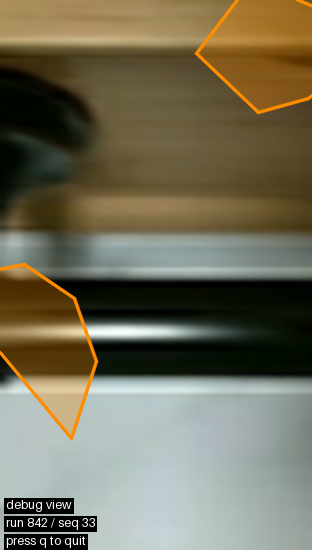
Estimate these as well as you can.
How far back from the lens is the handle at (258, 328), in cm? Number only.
16

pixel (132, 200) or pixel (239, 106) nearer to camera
pixel (239, 106)

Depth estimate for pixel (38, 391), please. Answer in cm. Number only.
26

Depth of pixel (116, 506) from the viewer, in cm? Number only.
25

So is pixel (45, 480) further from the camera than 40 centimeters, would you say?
Nope.

